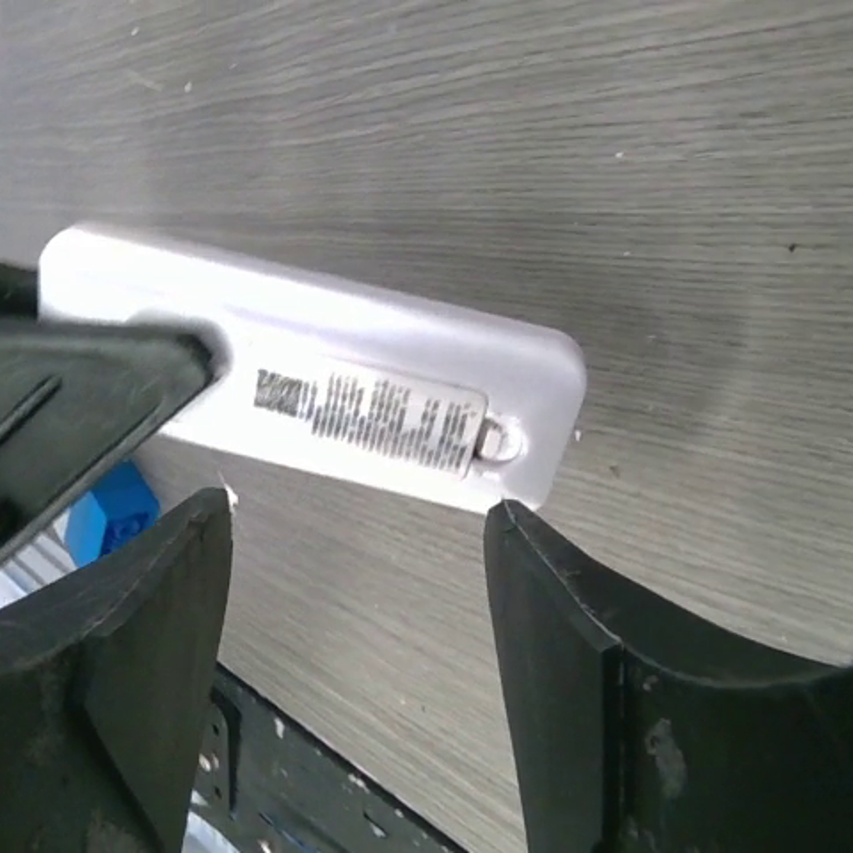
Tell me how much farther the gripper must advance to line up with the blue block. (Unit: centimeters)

14.8 centimeters

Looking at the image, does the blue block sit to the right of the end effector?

No

